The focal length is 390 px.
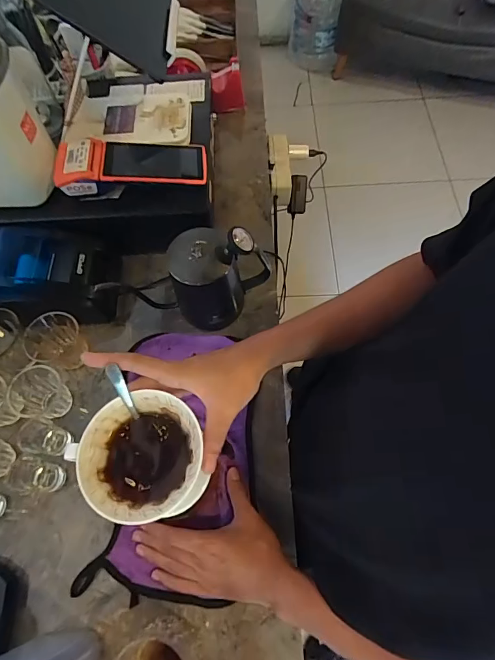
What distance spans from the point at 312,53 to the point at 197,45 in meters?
1.662

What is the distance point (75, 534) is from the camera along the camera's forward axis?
49.0cm

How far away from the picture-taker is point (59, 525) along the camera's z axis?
0.496 meters

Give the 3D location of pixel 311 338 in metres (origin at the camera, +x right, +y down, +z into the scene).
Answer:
(0.066, 0.009, 0.403)

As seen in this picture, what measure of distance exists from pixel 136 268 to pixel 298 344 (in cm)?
37.8

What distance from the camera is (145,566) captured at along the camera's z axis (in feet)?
1.544

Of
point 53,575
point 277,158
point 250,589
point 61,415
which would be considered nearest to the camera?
point 250,589

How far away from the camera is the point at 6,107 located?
501mm

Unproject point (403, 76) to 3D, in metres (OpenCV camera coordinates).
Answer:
(0.864, -1.405, 2.152)

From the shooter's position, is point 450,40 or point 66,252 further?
point 450,40

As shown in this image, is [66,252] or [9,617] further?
[66,252]

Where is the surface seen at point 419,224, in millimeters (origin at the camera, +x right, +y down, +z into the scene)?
(839, -520, 1913)

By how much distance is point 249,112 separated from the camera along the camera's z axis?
0.803 metres

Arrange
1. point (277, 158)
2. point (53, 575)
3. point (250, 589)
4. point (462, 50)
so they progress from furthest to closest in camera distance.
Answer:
point (462, 50), point (277, 158), point (53, 575), point (250, 589)

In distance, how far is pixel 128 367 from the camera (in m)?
0.367

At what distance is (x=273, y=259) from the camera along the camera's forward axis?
650mm

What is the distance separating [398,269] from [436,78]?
2247 millimetres

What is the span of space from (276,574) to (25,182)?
0.622 m

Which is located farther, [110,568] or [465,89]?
[465,89]

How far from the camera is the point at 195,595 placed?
0.453 metres

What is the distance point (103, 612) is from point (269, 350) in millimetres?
368

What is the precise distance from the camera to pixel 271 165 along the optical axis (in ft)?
2.461

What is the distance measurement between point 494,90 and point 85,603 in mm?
2664
